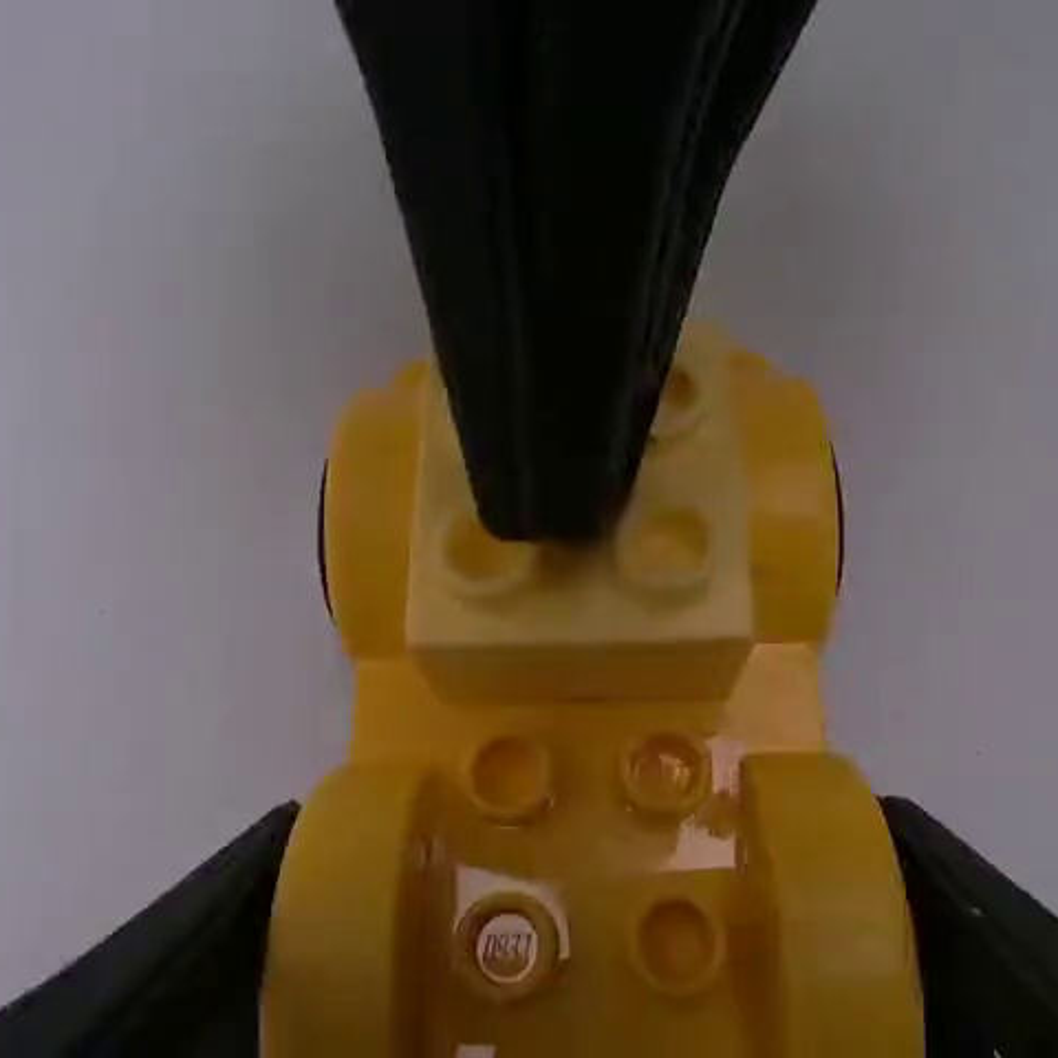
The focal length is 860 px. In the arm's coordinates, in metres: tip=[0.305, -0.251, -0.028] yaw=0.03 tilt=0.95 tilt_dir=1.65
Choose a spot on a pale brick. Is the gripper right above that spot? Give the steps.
Pale brick: pixel (583, 644)
Spot straight below the gripper: (594, 849)
Offset right in the image ≈ 0.001 m
Offset up in the image ≈ 0.014 m
Image right, in the arm's axes = (cos(yaw), sin(yaw)) = (cos(0.03), sin(0.03)) = (1.000, 0.030)
Image up, in the arm's axes = (-sin(yaw), cos(yaw)) = (-0.030, 1.000)
Move = offset right * image right + offset up * image up = 0.001 * (1.000, 0.030) + 0.014 * (-0.030, 1.000) = (0.001, 0.014) m
New position = tip + move = (0.305, -0.251) + (0.001, 0.014) = (0.306, -0.237) m
Length of the move = sqrt(0.001^2 + 0.014^2) = 0.014 m
Lined up (within 0.02 m)? 0.014 < 0.02, so yes
